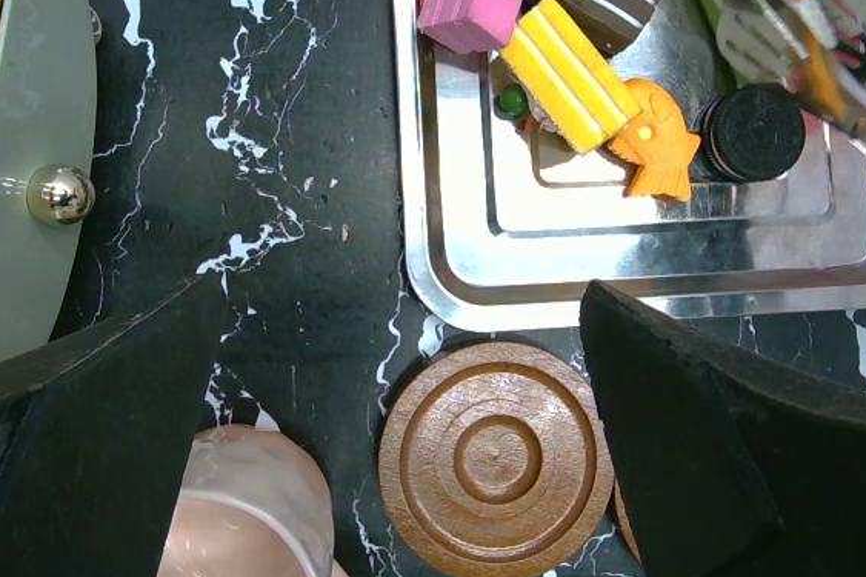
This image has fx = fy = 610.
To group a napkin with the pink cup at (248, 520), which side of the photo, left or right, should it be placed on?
left

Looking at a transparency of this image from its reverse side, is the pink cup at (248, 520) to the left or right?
right

